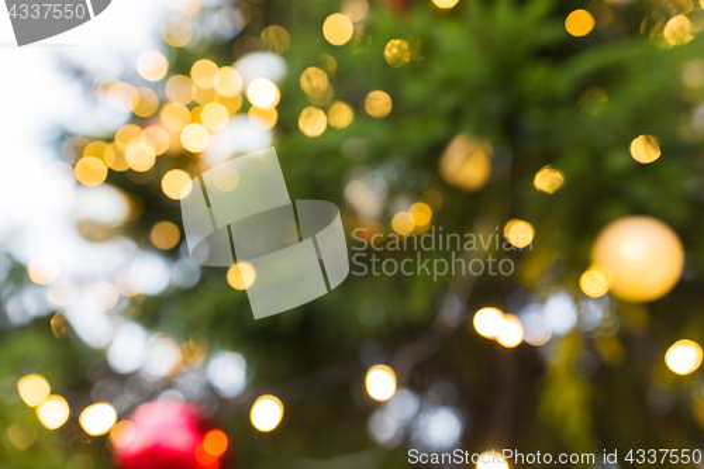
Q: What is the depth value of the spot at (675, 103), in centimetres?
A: 41.5
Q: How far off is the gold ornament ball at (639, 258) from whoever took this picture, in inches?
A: 15.1
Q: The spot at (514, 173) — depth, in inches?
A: 20.4
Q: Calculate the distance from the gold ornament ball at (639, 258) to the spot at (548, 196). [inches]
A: 3.7
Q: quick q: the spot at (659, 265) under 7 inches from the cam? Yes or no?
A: No
